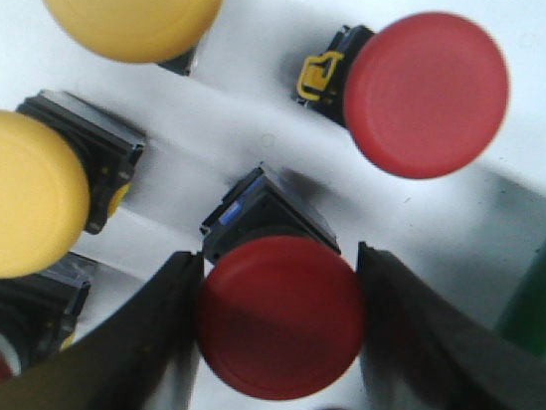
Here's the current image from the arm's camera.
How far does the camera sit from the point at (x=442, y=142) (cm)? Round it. ~11 cm.
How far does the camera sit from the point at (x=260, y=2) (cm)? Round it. ~17 cm.
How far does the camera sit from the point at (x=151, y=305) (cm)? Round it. ~9 cm.
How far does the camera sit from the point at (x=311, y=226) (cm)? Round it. ~15 cm.
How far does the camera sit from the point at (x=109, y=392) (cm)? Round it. ~6 cm.
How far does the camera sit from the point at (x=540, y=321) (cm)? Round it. ~14 cm.
